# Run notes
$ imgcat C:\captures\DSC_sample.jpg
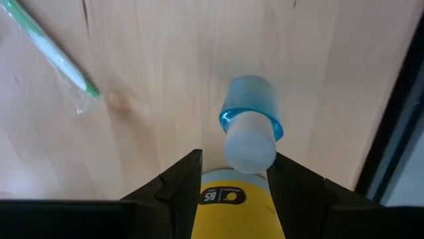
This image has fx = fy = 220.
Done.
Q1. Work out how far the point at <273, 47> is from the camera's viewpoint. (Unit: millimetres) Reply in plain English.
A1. I'd estimate 154 millimetres.

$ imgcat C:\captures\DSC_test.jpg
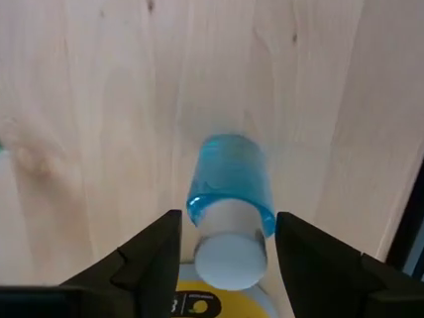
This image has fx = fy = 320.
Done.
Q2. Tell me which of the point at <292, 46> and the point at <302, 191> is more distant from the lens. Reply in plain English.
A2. The point at <302, 191> is the more distant one.

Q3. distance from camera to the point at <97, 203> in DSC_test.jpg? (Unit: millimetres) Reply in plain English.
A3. Roughly 199 millimetres.

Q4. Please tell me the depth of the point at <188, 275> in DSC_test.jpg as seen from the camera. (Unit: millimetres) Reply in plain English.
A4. I'd estimate 198 millimetres.

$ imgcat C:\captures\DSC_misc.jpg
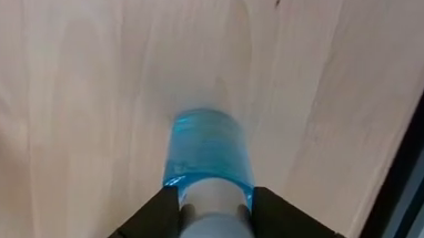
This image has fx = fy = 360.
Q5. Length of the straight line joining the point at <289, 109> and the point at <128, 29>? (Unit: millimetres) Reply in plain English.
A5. Around 86 millimetres, point to point.

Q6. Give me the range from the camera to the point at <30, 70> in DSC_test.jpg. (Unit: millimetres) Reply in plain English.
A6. Estimated at 169 millimetres.

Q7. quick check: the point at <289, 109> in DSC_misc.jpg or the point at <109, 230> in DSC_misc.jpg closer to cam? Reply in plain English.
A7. the point at <289, 109> in DSC_misc.jpg

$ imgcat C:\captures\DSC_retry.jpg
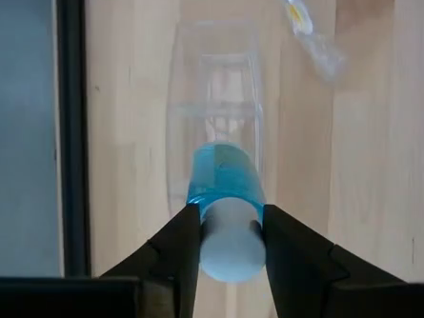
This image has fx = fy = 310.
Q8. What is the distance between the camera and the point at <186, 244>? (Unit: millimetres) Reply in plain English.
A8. Depth: 73 millimetres.

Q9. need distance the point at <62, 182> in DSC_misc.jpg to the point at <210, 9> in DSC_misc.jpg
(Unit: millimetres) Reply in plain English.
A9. Roughly 123 millimetres in a straight line.

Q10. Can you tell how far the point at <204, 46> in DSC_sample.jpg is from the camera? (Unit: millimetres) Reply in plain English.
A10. Maybe 162 millimetres.

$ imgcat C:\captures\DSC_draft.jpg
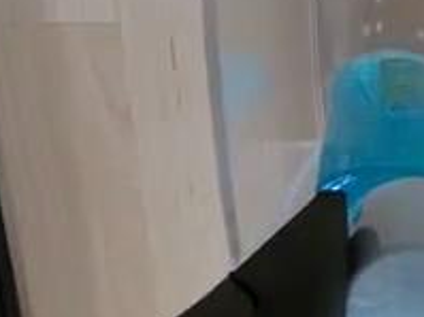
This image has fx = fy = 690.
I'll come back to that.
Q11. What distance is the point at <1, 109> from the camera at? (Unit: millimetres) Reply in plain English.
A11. Maybe 240 millimetres.

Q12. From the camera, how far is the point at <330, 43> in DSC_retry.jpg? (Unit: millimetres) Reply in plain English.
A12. That's 280 millimetres.

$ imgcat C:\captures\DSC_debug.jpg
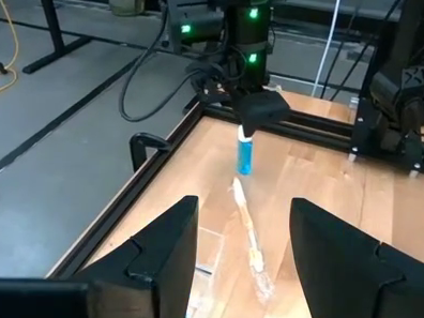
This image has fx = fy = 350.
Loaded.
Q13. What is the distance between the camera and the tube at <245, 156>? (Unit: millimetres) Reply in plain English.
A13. I'd say 587 millimetres.

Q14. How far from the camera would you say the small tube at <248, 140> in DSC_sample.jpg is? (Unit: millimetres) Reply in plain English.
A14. Its depth is about 90 millimetres.

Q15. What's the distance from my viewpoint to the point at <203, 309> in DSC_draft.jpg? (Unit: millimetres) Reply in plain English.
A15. The camera is 70 millimetres from the point at <203, 309> in DSC_draft.jpg.

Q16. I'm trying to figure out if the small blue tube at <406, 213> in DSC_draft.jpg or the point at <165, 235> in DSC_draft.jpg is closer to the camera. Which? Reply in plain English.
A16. Looks like the small blue tube at <406, 213> in DSC_draft.jpg.

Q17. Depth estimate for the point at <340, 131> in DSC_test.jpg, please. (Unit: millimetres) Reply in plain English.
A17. Maybe 171 millimetres.

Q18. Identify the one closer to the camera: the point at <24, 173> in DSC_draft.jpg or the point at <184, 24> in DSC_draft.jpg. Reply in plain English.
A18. The point at <184, 24> in DSC_draft.jpg, I think.

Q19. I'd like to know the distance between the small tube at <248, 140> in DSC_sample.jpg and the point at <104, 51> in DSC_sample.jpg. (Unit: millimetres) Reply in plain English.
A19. 154 millimetres

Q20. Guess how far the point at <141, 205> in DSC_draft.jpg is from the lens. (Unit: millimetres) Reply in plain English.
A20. Looks like 235 millimetres.

